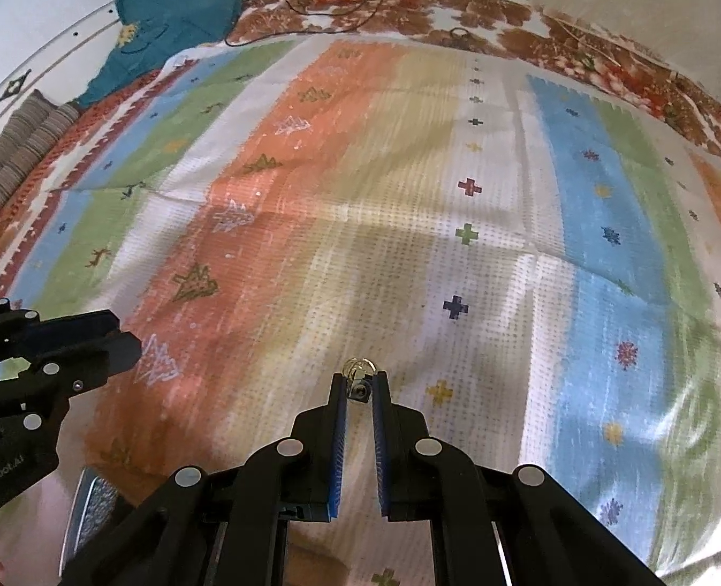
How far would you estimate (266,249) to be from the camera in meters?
0.241

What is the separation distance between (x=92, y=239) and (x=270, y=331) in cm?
24.9

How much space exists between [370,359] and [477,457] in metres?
0.086

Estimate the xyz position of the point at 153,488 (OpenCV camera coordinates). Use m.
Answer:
(-0.136, 0.125, 0.155)

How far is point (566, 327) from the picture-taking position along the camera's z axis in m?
0.190

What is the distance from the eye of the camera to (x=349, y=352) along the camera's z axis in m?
0.198

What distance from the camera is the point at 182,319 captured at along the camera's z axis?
0.702ft

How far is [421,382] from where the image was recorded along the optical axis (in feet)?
0.607

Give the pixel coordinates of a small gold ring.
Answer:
(357, 372)

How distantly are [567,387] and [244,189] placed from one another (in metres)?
0.297

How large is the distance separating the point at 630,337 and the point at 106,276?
441mm

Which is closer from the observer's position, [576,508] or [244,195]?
[576,508]

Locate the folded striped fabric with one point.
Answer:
(12, 160)

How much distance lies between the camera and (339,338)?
0.666 feet

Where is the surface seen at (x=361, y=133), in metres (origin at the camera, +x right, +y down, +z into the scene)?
(0.001, -0.158, 0.300)

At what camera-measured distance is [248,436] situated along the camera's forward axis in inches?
6.92

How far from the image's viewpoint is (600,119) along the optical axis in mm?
334

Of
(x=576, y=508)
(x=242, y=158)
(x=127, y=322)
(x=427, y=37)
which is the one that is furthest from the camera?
(x=427, y=37)

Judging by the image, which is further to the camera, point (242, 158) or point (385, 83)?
point (385, 83)
